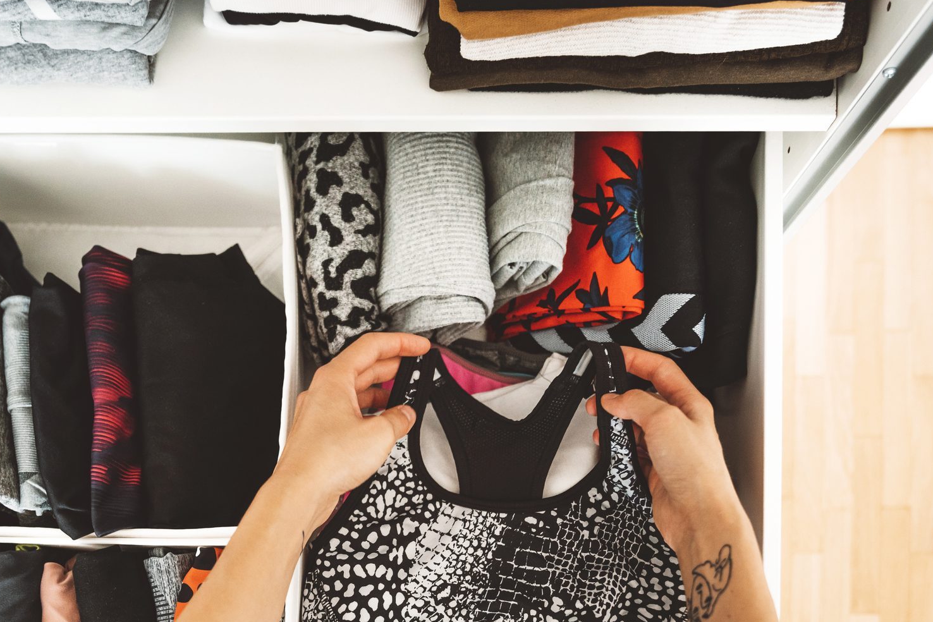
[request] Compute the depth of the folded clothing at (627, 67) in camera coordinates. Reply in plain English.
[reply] The distance between the lens and the folded clothing at (627, 67) is 55.2cm.
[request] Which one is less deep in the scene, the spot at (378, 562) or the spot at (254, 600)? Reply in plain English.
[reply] Between the spot at (378, 562) and the spot at (254, 600), the one more in the foreground is the spot at (254, 600).
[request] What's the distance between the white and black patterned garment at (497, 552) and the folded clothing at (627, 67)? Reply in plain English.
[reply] The distance separating the white and black patterned garment at (497, 552) and the folded clothing at (627, 67) is roughly 35.5cm.
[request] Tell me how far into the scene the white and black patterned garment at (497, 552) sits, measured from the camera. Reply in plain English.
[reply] The estimated depth of the white and black patterned garment at (497, 552) from the camera is 65.7cm.
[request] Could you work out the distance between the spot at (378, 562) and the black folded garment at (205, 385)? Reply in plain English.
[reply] Taking depth into account, the spot at (378, 562) and the black folded garment at (205, 385) are 19.4cm apart.
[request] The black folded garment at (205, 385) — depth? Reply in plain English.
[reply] The camera's distance to the black folded garment at (205, 385) comes out to 66.8cm.
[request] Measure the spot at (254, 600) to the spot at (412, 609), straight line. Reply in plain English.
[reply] In the real scene, the spot at (254, 600) and the spot at (412, 609) are separated by 18.3cm, point to point.
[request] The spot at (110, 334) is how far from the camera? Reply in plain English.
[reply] The image puts the spot at (110, 334) at a depth of 66.8cm.
